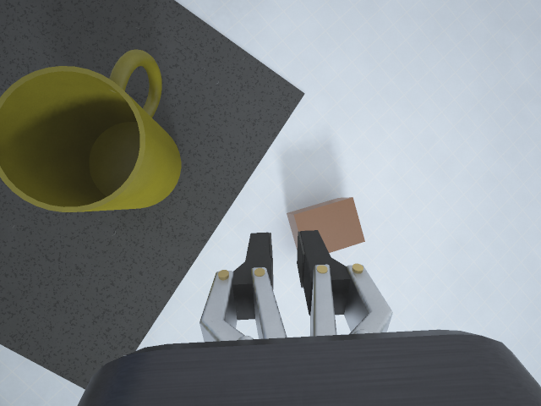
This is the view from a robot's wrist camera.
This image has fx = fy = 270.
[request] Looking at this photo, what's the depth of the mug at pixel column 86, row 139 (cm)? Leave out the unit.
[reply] 23.4
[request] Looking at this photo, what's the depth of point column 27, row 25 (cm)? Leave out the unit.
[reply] 24.4
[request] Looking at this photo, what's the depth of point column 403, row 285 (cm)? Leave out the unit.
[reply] 28.8
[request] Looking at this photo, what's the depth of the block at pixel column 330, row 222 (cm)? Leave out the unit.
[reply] 24.1
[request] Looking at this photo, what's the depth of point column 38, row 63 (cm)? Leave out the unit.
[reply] 24.5
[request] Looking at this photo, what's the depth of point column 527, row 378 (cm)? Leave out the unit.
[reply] 6.6
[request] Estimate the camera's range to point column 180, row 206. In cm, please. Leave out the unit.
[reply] 25.9
